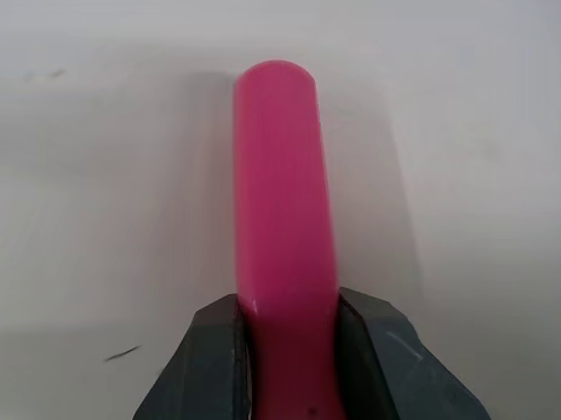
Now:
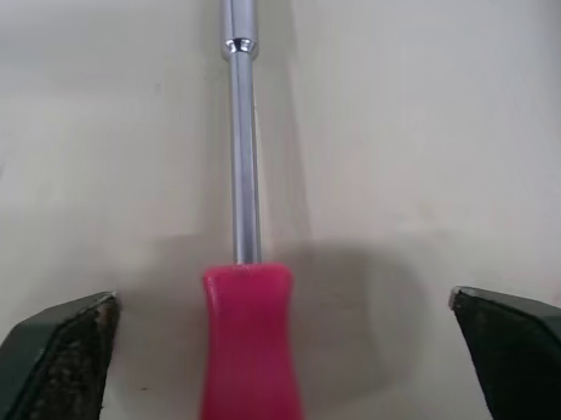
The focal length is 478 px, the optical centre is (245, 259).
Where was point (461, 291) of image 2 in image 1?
moved
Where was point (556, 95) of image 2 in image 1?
out of view
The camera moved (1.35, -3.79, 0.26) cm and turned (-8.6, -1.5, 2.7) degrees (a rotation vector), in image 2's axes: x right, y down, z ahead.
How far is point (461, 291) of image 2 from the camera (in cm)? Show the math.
In image 1: it moved, so can't triangulate
Depth by eye ≈ 9.2 cm
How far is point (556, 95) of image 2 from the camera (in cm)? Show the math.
In image 1: out of view, so can't triangulate
Depth by eye ≈ 11.9 cm
